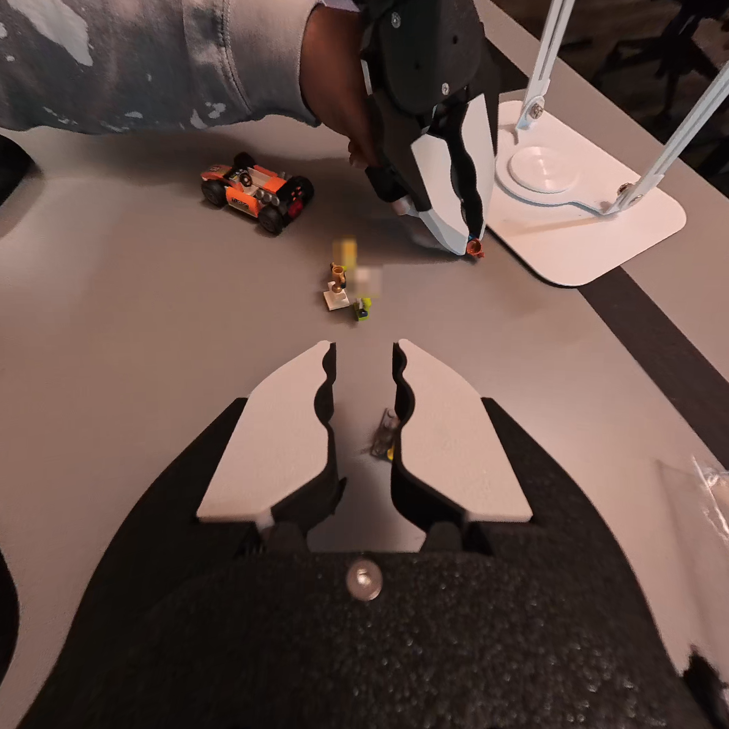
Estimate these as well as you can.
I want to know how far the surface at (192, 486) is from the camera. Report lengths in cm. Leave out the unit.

6.8

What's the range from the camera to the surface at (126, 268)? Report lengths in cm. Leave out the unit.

25.0

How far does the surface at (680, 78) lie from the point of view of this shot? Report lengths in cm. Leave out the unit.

164.7

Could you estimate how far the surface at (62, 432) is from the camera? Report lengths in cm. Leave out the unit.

19.5

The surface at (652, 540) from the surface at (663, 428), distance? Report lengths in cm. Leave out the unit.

7.1

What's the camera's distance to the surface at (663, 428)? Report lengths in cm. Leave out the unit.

19.7

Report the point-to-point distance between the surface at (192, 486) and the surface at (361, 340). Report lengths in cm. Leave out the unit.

16.6

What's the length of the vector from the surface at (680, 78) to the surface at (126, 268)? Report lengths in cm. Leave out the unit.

277.5

